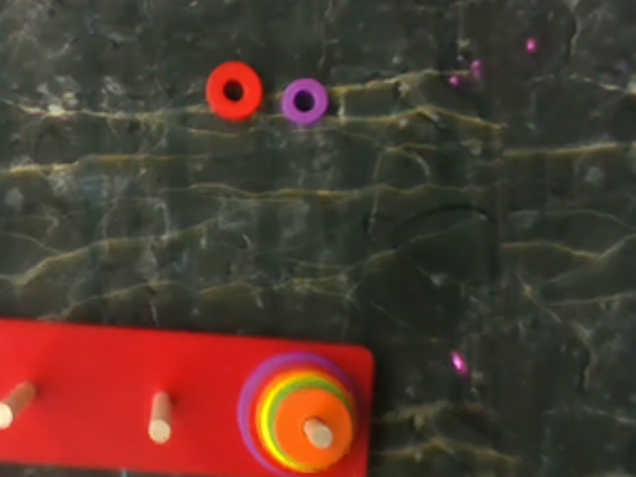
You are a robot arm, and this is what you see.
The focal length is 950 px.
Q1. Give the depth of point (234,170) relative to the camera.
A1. around 42.3cm

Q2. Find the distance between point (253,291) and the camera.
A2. around 42.4cm

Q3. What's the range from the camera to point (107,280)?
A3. around 41.4cm

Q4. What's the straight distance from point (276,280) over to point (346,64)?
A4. around 10.1cm

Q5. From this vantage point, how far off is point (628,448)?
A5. around 44.9cm

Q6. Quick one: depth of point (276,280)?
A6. around 42.6cm

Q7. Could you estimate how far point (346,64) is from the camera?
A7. around 43.0cm

